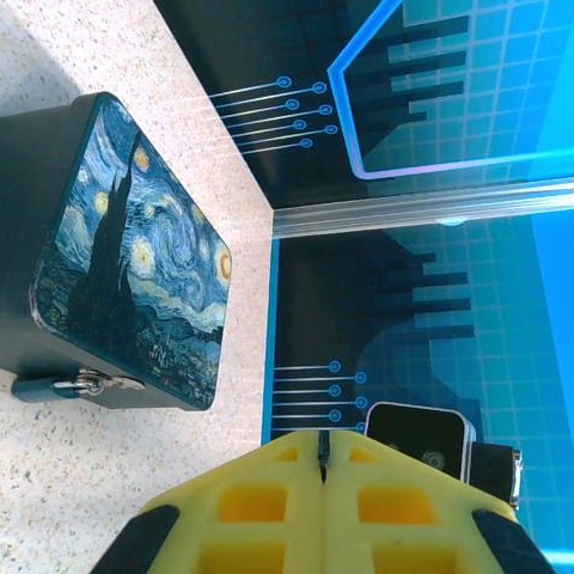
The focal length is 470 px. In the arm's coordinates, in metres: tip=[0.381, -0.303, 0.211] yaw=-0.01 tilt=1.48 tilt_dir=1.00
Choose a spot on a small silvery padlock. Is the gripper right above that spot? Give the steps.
Small silvery padlock: at (71, 385)
Going straight down, the gripper lands: left of the picture
Offset right in the picture ≈ 0.115 m
Offset up in the picture ≈ 0.061 m
Picture right, in the arm's axes = (cos(yaw), sin(yaw)) = (cos(-0.01), sin(-0.01)) = (1.000, -0.010)
Picture up, in the arm's axes = (-sin(yaw), cos(yaw)) = (0.010, 1.000)
Move = offset right * picture right + offset up * picture up = 0.115 * (1.000, -0.010) + 0.061 * (0.010, 1.000) = (0.116, 0.060) m
Target = tip + move = (0.381, -0.303) + (0.116, 0.060) = (0.497, -0.243) m
Length of the move = sqrt(0.116^2 + 0.060^2) = 0.131 m
Lined up (within 0.02 m)? 0.131 >= 0.02, so no
